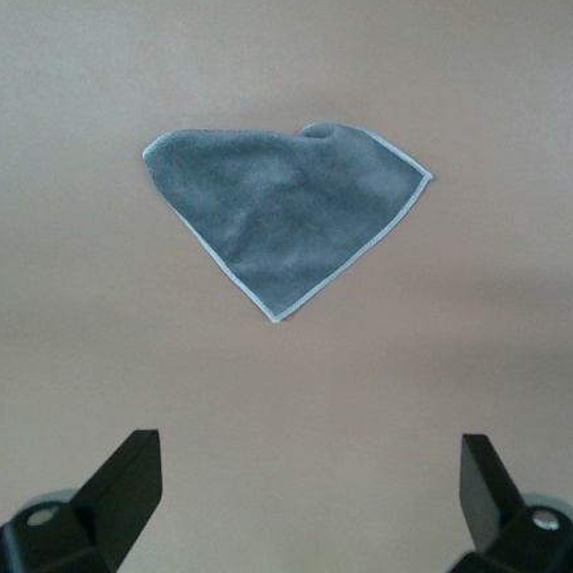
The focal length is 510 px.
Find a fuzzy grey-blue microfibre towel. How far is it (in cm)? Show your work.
Pixel: (285, 209)
Edges: (203, 244), (344, 126)
Size in the image = √((344 − 203)² + (244 − 126)²) = 184 px
Actual size ≈ 19.9 cm
Depth = focal length × actual size / size in the image = 510 × 19.9 / 184 = 55.2 cm
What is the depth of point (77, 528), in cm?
10.7
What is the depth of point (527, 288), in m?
0.57
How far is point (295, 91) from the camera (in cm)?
53.2
